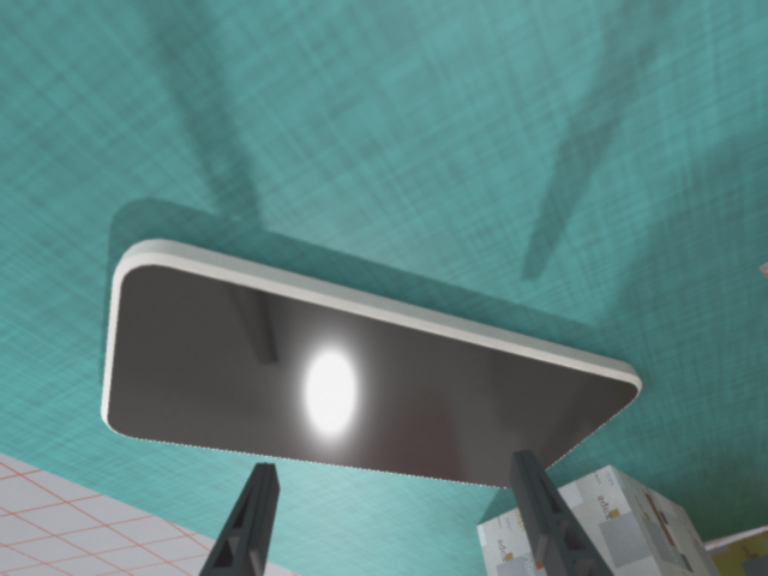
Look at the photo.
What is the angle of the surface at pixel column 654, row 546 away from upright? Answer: 1°.
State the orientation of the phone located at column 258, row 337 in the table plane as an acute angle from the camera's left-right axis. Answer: 24°.
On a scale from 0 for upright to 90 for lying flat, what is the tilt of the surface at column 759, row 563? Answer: 30°.
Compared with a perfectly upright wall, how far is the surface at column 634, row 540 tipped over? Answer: 0°.
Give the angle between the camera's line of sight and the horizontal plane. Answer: 48°.
